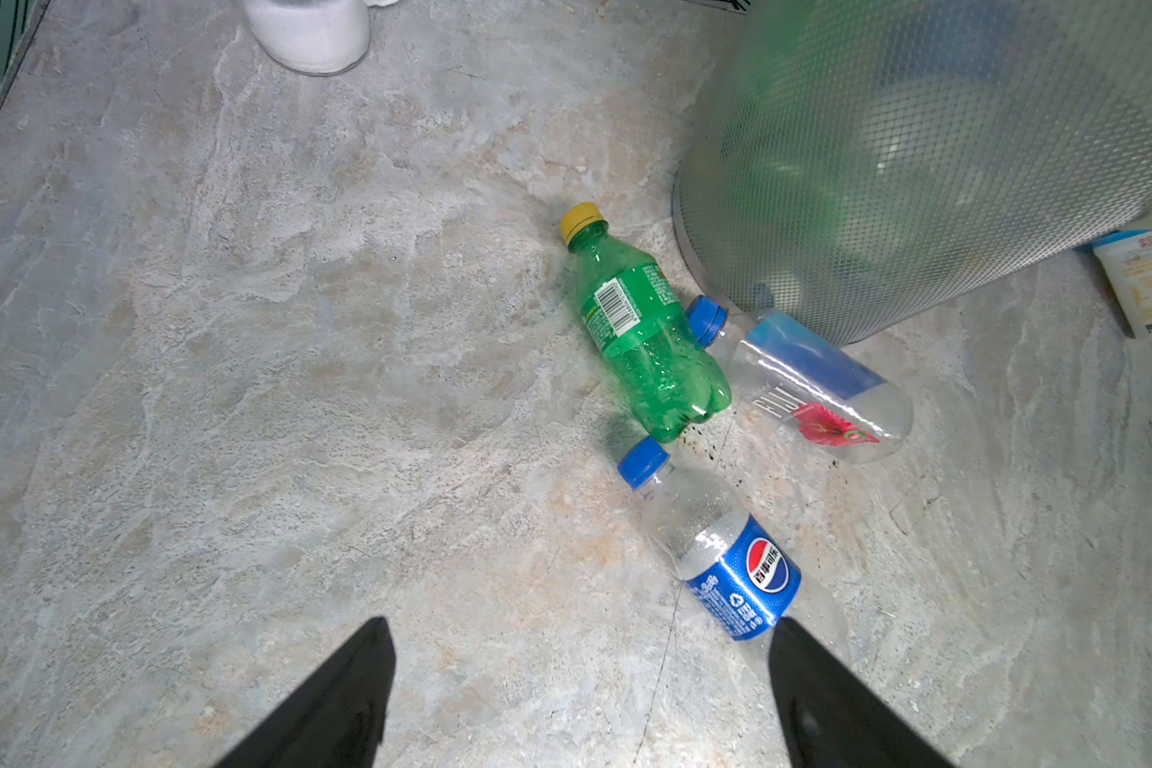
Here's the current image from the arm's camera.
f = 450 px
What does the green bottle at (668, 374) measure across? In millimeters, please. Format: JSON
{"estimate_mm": 57}
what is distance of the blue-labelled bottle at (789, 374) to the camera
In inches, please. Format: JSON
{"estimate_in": 11.6}
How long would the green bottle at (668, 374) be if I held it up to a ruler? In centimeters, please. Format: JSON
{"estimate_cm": 15.7}
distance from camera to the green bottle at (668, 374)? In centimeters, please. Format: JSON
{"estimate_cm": 27.6}
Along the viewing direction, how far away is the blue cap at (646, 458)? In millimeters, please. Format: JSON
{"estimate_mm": 274}
